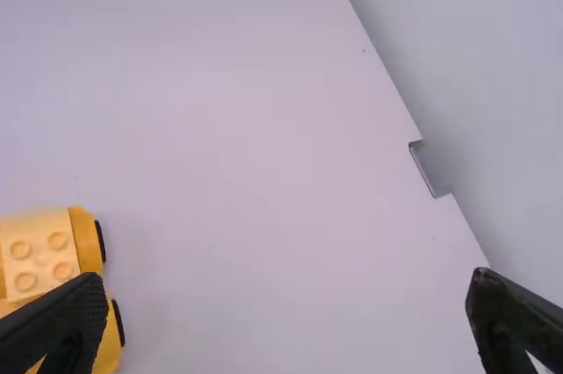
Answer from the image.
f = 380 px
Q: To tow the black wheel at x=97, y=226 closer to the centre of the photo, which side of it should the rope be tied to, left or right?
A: Right.
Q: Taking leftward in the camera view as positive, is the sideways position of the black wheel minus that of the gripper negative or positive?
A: Positive.
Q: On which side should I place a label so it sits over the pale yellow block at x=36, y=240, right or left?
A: Left.
